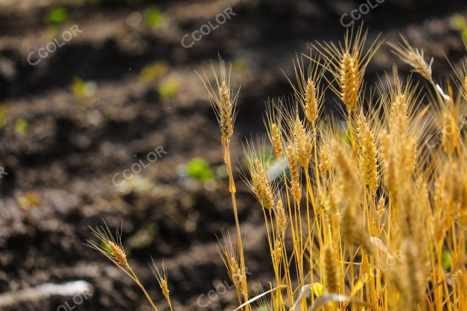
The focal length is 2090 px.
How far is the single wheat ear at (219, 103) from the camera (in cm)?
254.3
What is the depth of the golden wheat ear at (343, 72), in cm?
248.0
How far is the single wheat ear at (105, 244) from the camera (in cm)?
253.6
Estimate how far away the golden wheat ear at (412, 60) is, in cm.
246.7
